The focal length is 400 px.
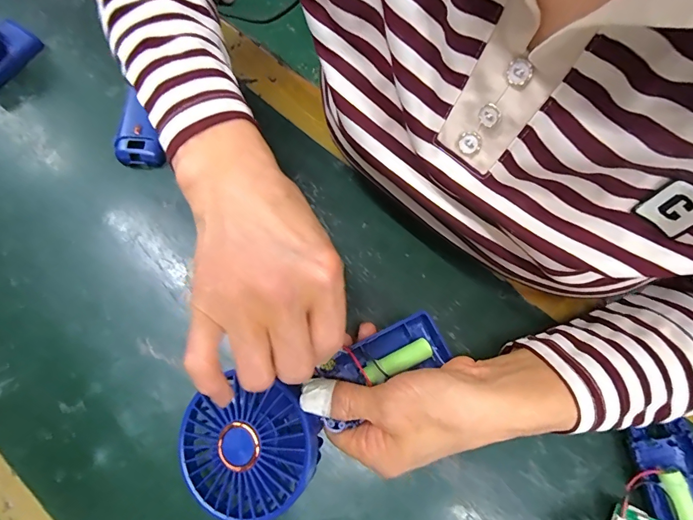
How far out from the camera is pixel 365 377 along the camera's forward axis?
0.846ft

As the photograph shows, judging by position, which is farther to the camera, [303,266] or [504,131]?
[504,131]

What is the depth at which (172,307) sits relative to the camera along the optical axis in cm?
31.1

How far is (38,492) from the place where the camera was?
26.5 centimetres

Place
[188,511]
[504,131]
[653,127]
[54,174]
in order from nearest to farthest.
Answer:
[653,127]
[504,131]
[188,511]
[54,174]

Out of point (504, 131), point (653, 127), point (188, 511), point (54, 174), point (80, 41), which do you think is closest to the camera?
point (653, 127)

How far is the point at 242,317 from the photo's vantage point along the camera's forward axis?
0.18 metres

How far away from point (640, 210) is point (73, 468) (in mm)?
379

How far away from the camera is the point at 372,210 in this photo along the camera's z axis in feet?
1.12

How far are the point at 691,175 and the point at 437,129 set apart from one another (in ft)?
0.38

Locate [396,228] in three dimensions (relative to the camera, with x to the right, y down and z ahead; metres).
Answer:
(0.041, -0.026, 0.335)

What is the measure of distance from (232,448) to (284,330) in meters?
0.10

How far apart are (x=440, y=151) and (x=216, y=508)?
247 millimetres

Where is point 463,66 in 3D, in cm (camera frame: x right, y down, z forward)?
(6.0, -10.0, 20.9)

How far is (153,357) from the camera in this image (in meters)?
0.30

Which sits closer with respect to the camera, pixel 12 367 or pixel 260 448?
pixel 260 448

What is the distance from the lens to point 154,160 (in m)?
0.34

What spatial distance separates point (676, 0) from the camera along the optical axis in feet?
0.41

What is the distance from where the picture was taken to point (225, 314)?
17.8 centimetres

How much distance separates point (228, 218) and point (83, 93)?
0.29 meters

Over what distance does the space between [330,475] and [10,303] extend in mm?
277

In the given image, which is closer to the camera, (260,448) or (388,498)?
(260,448)

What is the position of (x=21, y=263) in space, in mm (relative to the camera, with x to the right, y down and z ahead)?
(-260, 3, 314)
